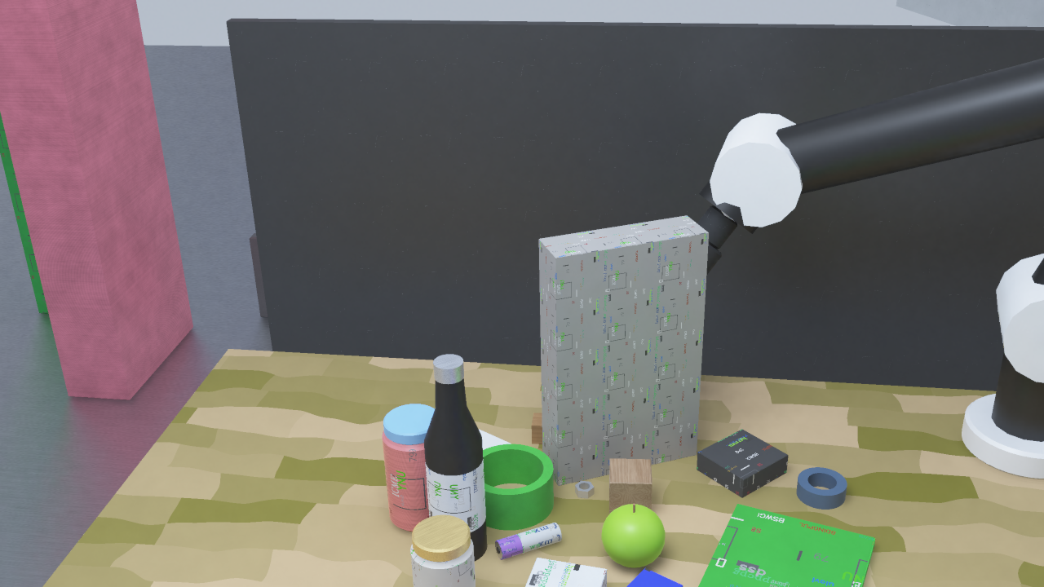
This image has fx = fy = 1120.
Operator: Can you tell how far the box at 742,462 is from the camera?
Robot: 1.29 m
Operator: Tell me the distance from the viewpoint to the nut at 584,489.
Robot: 1.28 m
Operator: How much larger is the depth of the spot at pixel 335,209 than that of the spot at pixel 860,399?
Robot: 0.24 m
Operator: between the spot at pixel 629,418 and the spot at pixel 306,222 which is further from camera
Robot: the spot at pixel 306,222
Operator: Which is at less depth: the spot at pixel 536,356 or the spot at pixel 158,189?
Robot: the spot at pixel 536,356
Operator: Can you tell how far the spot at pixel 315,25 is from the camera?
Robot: 1.57 m
